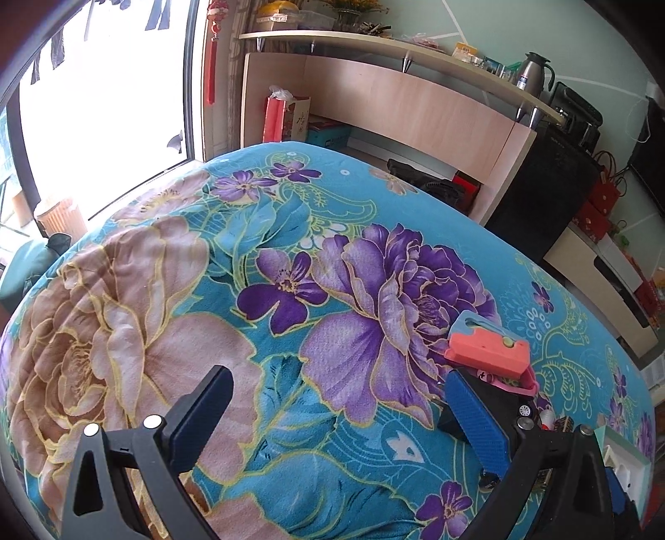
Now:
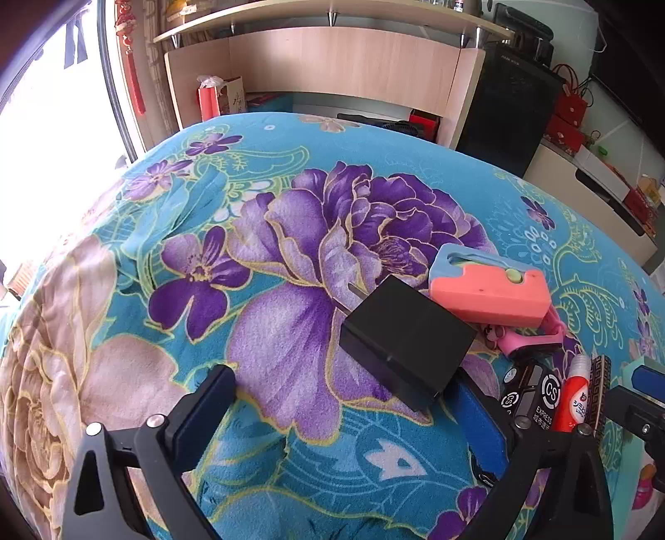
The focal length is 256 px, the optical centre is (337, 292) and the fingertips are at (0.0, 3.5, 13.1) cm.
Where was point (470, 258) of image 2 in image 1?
[480, 323]
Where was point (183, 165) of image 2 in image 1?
[268, 183]
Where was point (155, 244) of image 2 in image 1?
[250, 249]
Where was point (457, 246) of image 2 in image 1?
[473, 313]
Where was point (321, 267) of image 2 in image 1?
[379, 306]
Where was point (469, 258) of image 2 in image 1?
[480, 323]
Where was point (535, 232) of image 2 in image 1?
[535, 313]
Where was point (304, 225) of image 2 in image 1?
[369, 271]
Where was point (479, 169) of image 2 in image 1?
[504, 251]
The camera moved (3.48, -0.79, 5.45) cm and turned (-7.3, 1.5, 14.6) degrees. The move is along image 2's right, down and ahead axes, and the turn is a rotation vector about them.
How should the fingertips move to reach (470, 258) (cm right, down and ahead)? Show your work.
Match in image 1: (480, 323)
Lens distortion: too large to triangulate
Depth by eye ≈ 13.6 cm
Right of the camera ≈ 7.9 cm
Down from the camera ≈ -2.1 cm
Offset = (right, down, depth) - fingertips = (7.9, -2.1, 13.6) - (0.0, 3.5, 13.1) = (7.9, -5.6, 0.5) cm
Between the fingers? no
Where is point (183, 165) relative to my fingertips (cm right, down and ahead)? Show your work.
Match in image 1: (268, 183)
Lens distortion: too large to triangulate
Depth by eye ≈ 20.2 cm
Right of the camera ≈ -15.8 cm
Down from the camera ≈ -13.0 cm
Offset = (right, down, depth) - fingertips = (-15.8, -13.0, 20.2) - (0.0, 3.5, 13.1) = (-15.8, -16.5, 7.1) cm
Between the fingers? no
